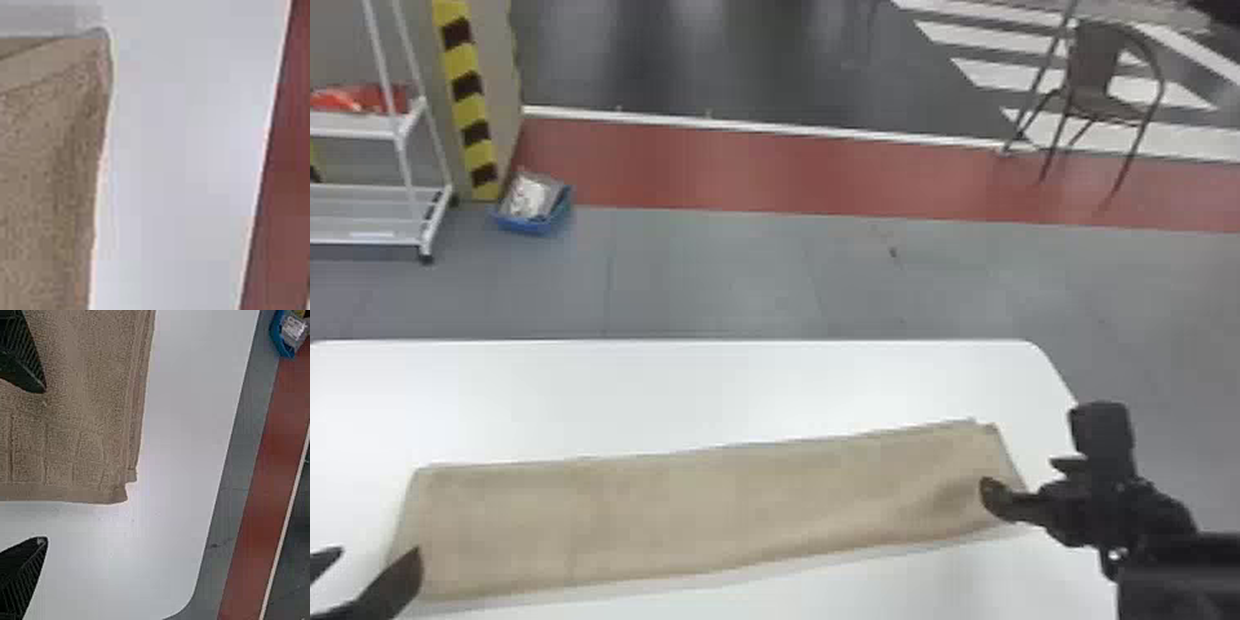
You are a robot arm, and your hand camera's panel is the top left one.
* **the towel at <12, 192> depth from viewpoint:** 304 millimeters.
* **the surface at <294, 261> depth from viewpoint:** 3053 millimeters.
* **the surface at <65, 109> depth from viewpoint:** 306 millimeters.
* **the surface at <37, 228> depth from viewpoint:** 324 millimeters.
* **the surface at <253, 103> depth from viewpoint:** 492 millimeters.
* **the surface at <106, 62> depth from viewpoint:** 311 millimeters.
